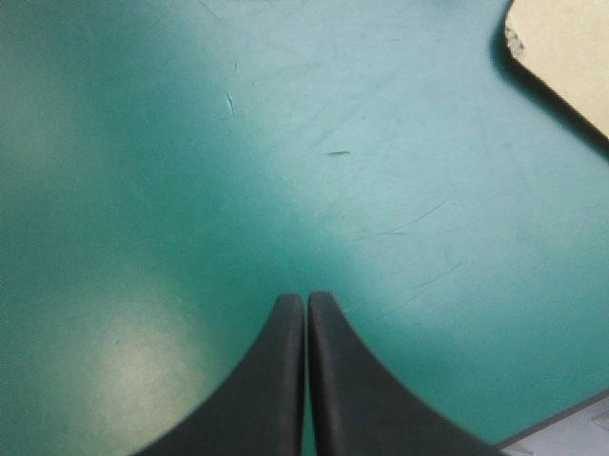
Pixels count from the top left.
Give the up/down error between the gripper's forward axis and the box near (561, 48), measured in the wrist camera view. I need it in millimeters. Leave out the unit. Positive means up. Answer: 63
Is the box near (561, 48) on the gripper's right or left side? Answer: right
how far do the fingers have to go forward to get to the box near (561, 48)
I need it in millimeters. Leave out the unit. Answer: 100
